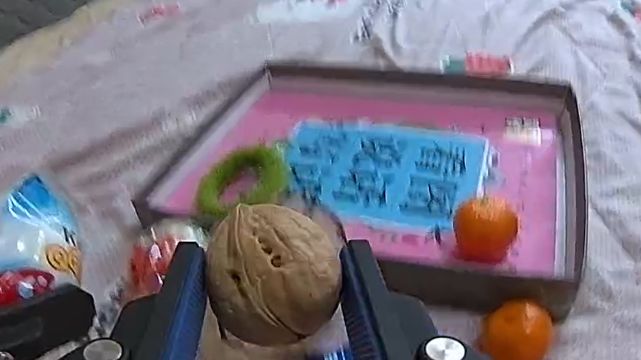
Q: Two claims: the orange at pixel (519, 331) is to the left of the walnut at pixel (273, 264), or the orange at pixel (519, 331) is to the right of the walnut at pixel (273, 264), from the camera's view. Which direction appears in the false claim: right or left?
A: left
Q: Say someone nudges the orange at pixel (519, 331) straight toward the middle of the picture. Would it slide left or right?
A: left
